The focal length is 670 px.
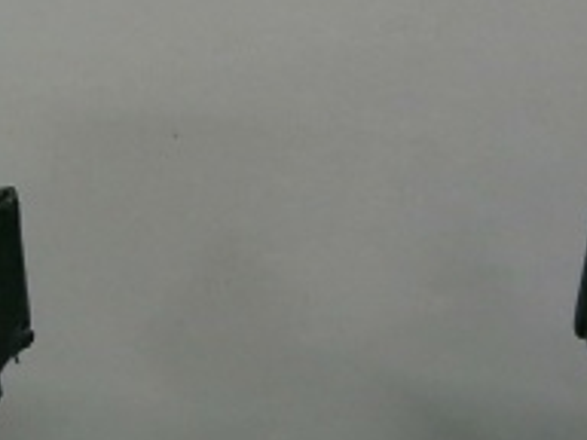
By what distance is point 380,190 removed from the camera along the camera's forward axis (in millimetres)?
160

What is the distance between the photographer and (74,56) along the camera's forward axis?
0.175m

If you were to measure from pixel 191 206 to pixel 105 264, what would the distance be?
0.024 meters

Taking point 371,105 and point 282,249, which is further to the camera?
point 371,105

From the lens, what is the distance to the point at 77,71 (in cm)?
17.2

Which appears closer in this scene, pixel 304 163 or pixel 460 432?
pixel 460 432

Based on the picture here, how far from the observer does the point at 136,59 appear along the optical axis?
175 mm

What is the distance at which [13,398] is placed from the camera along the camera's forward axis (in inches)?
4.98

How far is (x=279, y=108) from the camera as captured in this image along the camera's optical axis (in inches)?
6.70

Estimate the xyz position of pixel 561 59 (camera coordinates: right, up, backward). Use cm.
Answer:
(7.3, 4.5, -18.7)

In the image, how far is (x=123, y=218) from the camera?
150 mm

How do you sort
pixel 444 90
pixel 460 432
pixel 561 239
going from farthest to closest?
pixel 444 90 > pixel 561 239 > pixel 460 432

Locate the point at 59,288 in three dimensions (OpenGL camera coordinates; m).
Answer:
(-0.050, -0.015, -0.139)

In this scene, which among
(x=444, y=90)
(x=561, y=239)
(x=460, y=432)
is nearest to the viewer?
(x=460, y=432)

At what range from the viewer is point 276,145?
0.164 metres

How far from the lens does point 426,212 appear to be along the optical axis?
15.8cm

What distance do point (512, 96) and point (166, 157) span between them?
9.2 cm

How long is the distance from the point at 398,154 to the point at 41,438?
10.2cm

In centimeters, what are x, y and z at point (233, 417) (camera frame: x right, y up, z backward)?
(-1.2, -3.8, -12.9)

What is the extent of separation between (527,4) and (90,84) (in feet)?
0.421

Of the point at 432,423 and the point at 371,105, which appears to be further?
the point at 371,105

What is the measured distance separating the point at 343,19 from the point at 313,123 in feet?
0.131
